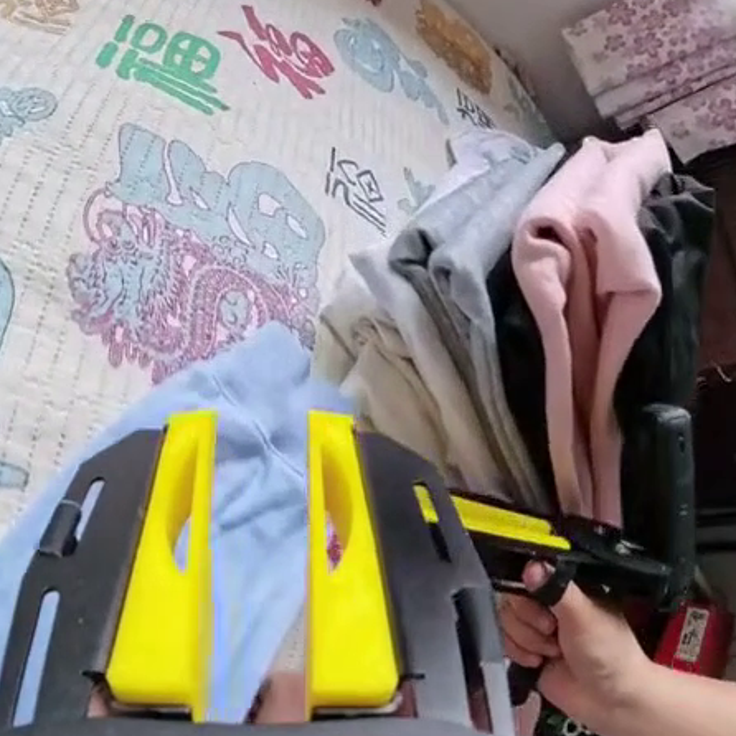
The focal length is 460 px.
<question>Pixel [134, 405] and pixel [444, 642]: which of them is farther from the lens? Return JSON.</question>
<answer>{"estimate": "pixel [134, 405]"}</answer>
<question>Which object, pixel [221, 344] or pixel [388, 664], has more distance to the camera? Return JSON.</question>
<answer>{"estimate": "pixel [221, 344]"}</answer>
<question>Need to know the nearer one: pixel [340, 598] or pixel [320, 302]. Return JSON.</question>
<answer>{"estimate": "pixel [340, 598]"}</answer>
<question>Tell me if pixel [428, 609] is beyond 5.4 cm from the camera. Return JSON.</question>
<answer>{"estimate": true}</answer>
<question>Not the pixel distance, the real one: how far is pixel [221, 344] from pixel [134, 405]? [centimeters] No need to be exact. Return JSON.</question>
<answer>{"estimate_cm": 8}</answer>
